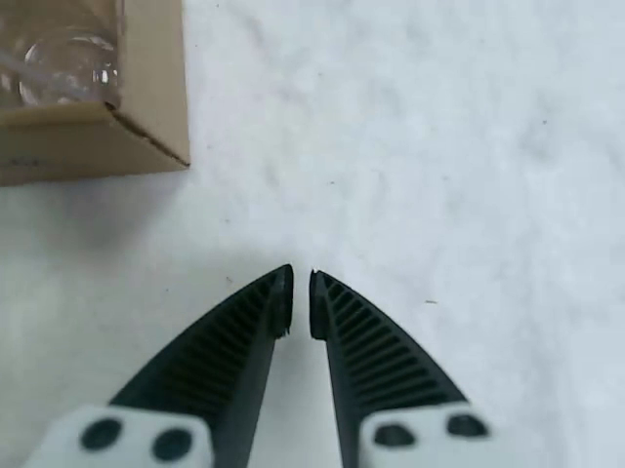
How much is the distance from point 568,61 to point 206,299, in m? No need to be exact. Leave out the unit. 0.16
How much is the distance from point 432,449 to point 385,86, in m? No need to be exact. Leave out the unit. 0.13
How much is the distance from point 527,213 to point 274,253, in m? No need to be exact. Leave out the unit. 0.09
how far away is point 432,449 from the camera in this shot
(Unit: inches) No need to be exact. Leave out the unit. 3
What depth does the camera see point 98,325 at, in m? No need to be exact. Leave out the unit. 0.16
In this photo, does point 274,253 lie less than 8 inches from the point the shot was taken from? yep
